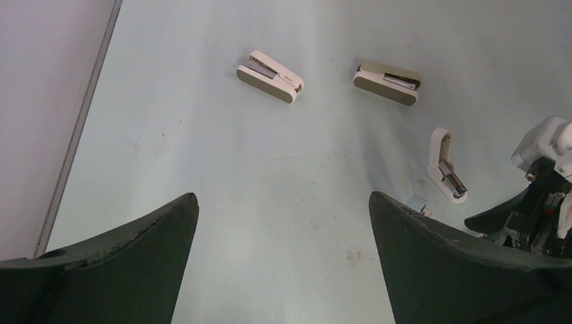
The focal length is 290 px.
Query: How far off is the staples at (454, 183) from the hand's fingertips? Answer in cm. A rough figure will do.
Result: 34
